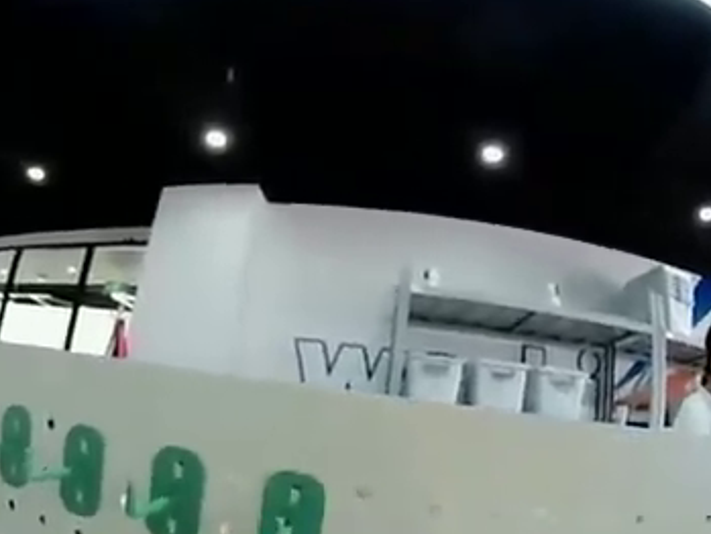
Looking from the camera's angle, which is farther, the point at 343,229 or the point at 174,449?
the point at 343,229

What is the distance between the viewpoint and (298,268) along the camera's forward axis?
280.0 cm

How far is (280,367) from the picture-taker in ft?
8.382

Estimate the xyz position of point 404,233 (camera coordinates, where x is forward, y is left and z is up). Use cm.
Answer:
(287.5, -32.8, 23.0)

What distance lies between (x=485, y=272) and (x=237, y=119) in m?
1.901

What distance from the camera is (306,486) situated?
14.9cm

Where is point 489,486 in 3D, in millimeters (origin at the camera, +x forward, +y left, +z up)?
(146, -56, -80)

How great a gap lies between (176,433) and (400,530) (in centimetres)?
10.1

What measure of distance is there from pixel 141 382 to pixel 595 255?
322.5 centimetres

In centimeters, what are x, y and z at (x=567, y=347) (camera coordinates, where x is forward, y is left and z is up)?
(256.4, -141.1, -43.8)

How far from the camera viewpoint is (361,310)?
2676mm

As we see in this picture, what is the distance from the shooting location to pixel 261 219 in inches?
112.57

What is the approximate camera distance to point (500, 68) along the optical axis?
211.7cm

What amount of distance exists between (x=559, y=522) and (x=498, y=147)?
2447 millimetres

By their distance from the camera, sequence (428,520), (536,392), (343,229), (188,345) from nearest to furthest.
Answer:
(428,520) → (536,392) → (188,345) → (343,229)

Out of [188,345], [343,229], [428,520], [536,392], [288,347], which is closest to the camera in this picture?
[428,520]

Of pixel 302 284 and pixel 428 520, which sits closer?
pixel 428 520

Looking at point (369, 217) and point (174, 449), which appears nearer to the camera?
point (174, 449)

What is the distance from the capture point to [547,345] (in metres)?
2.572

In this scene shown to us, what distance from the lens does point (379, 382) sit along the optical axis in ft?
8.237

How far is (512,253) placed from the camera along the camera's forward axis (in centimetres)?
281.2

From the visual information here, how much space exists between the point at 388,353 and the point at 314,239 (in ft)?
2.940

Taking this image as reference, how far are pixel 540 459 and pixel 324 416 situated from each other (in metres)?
0.090
